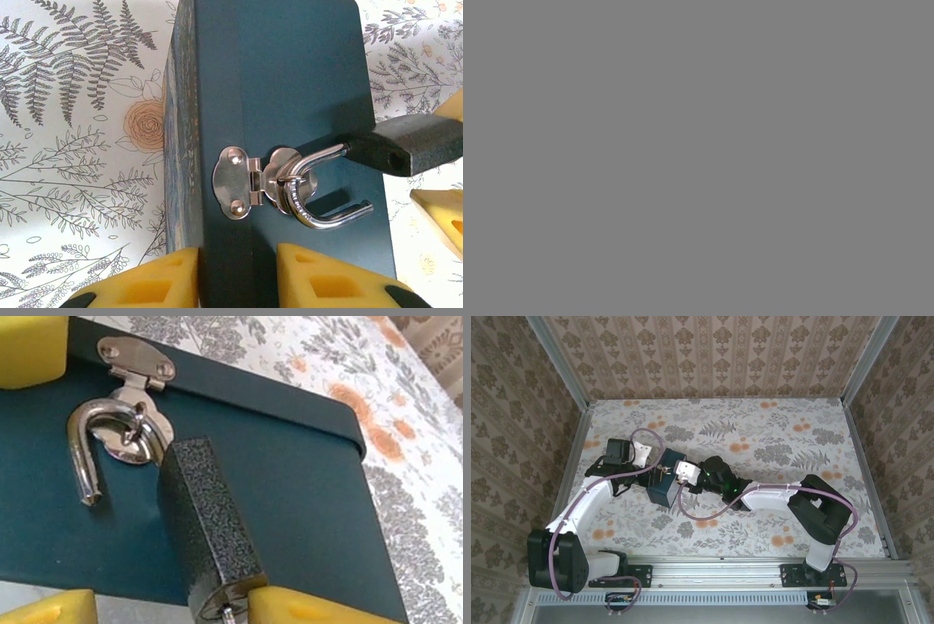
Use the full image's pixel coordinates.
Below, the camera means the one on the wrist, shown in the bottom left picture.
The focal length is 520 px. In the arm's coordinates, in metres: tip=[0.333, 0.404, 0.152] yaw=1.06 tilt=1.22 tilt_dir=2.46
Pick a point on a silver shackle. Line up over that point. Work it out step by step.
Silver shackle: pixel (81, 451)
Going straight down, the gripper lands at: (172, 612)
Error right in the picture ≈ -0.018 m
Error up in the picture ≈ 0.035 m
Picture right, in the arm's axes = (cos(yaw), sin(yaw)) = (cos(1.06), sin(1.06)) = (0.489, 0.872)
Picture up, in the arm's axes = (-sin(yaw), cos(yaw)) = (-0.872, 0.489)
Move = error right · picture right + error up · picture up = -0.018 · (0.489, 0.872) + 0.035 · (-0.872, 0.489) = (-0.039, 0.001) m
Goal = tip + move = (0.333, 0.404) + (-0.039, 0.001) = (0.294, 0.405) m
Length of the move = √((-0.039)² + 0.001²) = 0.039 m
Already lined up (within 0.02 m)? 0.039 ≥ 0.02, so no
